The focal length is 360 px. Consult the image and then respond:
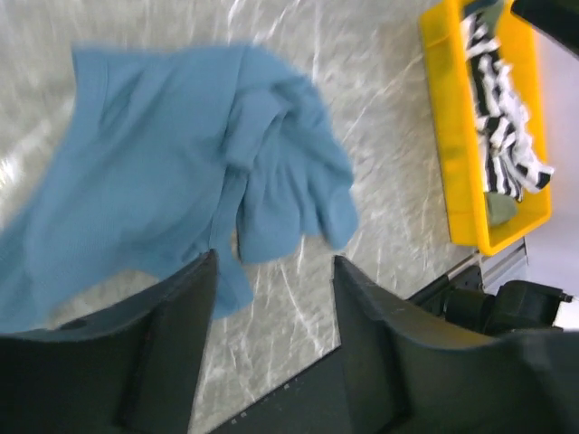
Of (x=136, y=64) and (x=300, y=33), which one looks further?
(x=300, y=33)

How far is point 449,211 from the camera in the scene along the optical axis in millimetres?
541

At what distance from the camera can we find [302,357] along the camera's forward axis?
1.266 feet

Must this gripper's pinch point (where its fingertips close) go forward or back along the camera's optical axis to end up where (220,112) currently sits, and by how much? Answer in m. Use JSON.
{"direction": "forward", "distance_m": 0.137}

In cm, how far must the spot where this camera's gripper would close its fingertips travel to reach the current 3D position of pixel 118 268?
16.4

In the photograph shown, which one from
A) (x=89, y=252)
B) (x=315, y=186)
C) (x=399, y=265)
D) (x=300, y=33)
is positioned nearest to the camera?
(x=89, y=252)

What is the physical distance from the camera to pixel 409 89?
496 millimetres

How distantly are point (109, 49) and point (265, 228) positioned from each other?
0.192 metres

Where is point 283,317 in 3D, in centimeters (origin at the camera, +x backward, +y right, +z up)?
(-37.2, -0.5, -10.3)

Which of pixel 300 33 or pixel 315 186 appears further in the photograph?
pixel 300 33

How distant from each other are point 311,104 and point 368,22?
0.664 ft

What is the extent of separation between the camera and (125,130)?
27.2 centimetres

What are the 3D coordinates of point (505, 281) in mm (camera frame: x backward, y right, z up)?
(-650, 402, -116)

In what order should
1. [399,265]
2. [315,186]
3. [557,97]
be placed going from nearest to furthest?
1. [315,186]
2. [399,265]
3. [557,97]

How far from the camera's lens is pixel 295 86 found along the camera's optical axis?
318mm

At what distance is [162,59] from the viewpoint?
291mm

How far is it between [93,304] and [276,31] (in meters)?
0.312

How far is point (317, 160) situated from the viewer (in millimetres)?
356

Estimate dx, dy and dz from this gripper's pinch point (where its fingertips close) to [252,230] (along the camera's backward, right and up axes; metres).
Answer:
(-0.166, -0.025, 0.008)

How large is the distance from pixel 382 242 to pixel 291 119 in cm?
21.4

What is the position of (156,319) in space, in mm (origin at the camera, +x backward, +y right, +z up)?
(-83, -31, -24)

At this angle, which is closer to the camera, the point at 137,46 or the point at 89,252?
the point at 89,252

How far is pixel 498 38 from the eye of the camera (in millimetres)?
602

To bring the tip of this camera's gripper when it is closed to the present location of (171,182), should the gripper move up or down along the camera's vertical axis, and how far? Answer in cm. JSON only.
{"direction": "up", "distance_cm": 4.7}

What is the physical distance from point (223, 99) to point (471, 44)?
441mm

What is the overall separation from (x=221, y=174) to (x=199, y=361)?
0.195 meters

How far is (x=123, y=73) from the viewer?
27.6cm
